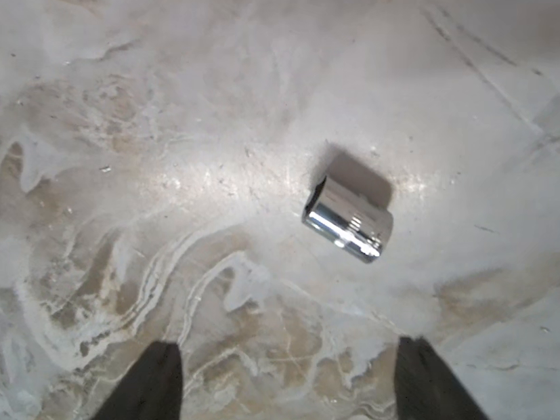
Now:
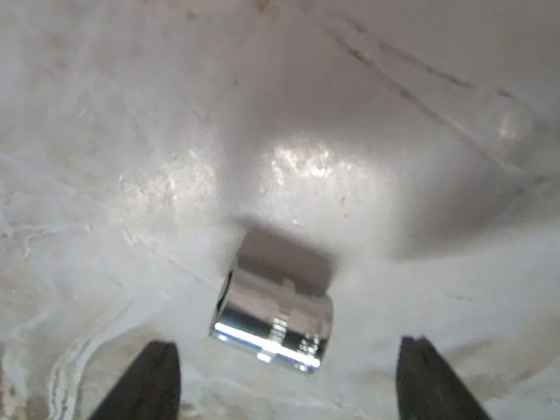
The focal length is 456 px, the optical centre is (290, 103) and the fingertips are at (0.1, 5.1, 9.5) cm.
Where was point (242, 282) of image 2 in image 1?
[331, 189]
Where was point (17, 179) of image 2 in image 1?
[176, 93]
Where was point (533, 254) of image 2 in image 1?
[543, 198]
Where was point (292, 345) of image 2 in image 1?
[362, 238]
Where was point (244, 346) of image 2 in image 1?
[326, 233]
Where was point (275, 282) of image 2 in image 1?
[354, 193]
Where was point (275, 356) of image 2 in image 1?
[348, 243]
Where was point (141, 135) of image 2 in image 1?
[277, 71]
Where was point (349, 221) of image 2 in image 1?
[413, 155]
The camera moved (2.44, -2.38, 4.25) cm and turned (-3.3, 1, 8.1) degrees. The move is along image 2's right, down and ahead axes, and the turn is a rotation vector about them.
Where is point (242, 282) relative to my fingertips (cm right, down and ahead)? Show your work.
Match in image 1: (331, 189)
Lens distortion: small
With the camera's turn undone = (331, 189) rotated by (3.3, -1, -8.1) degrees = (332, 156)
Parallax in y = 156 - 282 = -126 px
Pixels from centre = 156 - 103 = 53 px
Depth = (focal length * move down - pixels from centre * move ahead) / parallax = (456 * (-2.38) - 53 * 4.25) / (-126) = (-1085.28 - 225.25) / (-126) = -1310.53 / (-126) = 10.4 cm
Right of the camera ≈ -1.1 cm
Down from the camera ≈ 3.8 cm
From the fingertips = (right, down, depth) - fingertips = (-1.1, 3.8, 10.4) - (0.1, 5.1, 9.5) = (-1.2, -1.3, 0.9) cm
Would closing now pinch that exact spot? maybe
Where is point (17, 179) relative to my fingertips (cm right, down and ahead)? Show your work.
Match in image 1: (176, 93)
Lens distortion: small
With the camera's turn undone = (176, 93) rotated by (3.3, -1, -8.1) degrees = (165, 84)
Parallax in x = 165 - 17 = 148 px
Pixels from centre = 165 - 290 = -125 px
Depth = (focal length * move right - pixels from centre * move ahead) / parallax = (456 * 2.44 - (-125) * 4.25) / 148 = (1112.64 - (-531.25)) / 148 = 1643.89 / 148 = 11.1 cm
Right of the camera ≈ -6.6 cm
Down from the camera ≈ 1.7 cm
From the fingertips = (right, down, depth) - fingertips = (-6.6, 1.7, 11.1) - (0.1, 5.1, 9.5) = (-6.7, -3.4, 1.6) cm
Would closing now pinch that exact spot? no
